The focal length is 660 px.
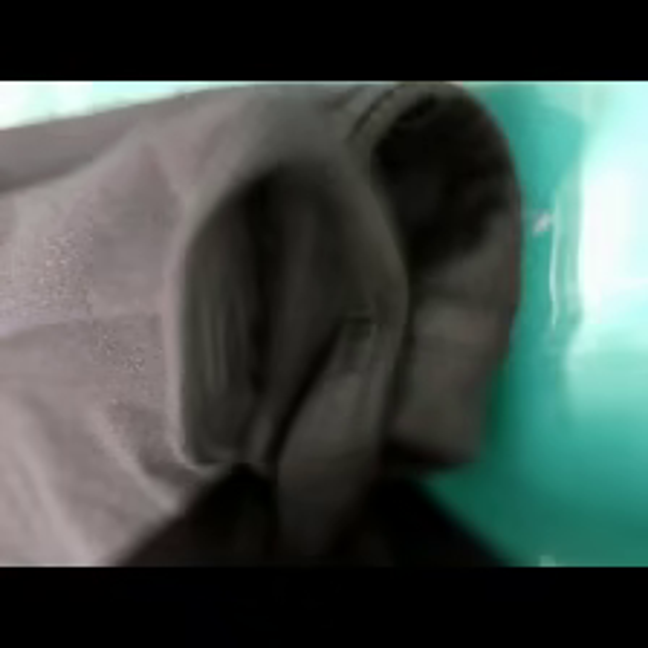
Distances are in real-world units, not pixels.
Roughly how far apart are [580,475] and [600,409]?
0.014 m

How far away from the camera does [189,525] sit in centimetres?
11.9

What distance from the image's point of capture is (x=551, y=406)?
11.8 centimetres

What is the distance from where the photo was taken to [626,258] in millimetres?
104

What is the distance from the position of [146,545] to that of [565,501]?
0.076 meters

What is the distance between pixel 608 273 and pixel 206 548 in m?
0.079

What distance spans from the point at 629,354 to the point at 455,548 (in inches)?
1.67

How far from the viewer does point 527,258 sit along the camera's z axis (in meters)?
0.111

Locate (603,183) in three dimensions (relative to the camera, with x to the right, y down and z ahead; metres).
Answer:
(0.050, -0.027, 0.103)

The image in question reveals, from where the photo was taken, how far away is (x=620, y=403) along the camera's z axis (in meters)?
0.112

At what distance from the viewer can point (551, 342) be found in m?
0.115

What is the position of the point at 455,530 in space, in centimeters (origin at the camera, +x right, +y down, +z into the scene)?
(3.0, 3.0, 11.5)

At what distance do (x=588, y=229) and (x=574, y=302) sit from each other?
12 mm

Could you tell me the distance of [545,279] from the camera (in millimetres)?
111

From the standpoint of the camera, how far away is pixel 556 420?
119 millimetres

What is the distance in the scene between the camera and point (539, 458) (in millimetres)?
122

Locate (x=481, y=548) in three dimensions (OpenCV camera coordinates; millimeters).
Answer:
(33, 31, 109)
